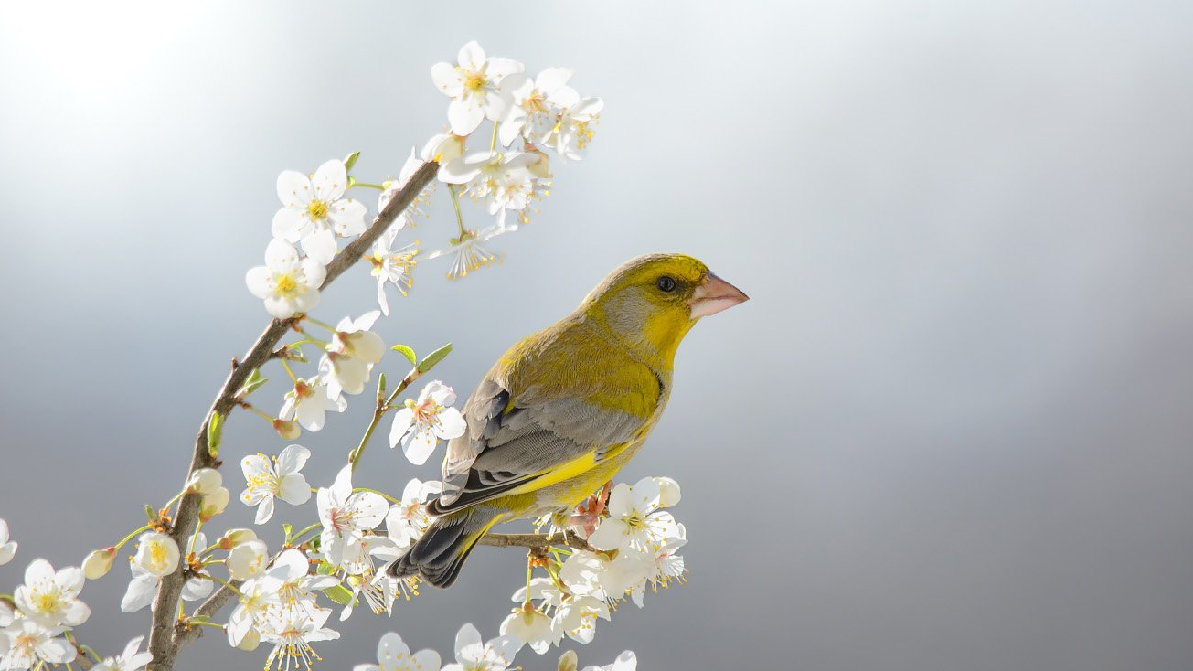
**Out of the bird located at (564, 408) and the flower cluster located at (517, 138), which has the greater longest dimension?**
the bird

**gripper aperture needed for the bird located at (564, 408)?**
roughly 5.7 centimeters

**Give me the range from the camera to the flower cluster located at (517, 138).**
roughly 47.8 centimeters

